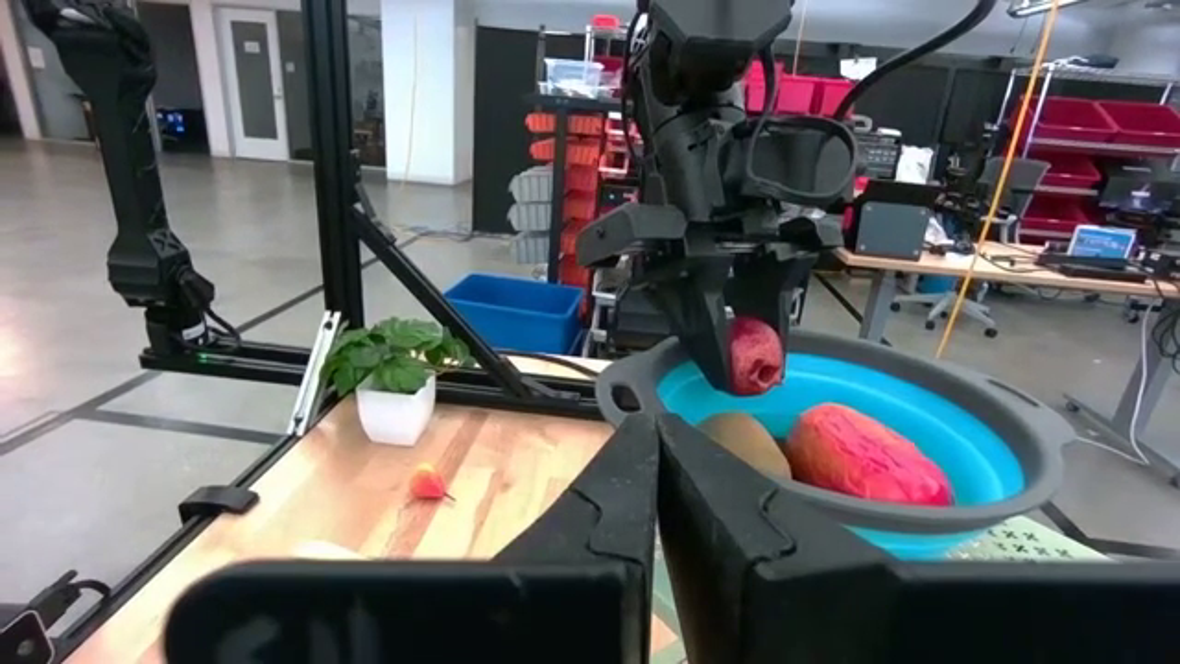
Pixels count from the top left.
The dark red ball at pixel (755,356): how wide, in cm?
approximately 3 centimeters

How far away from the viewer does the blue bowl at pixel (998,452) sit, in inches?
approximately 12 inches

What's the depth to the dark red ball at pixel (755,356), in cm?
approximately 33 centimeters

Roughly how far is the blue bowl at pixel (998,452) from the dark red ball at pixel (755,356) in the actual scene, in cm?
approximately 13 centimeters

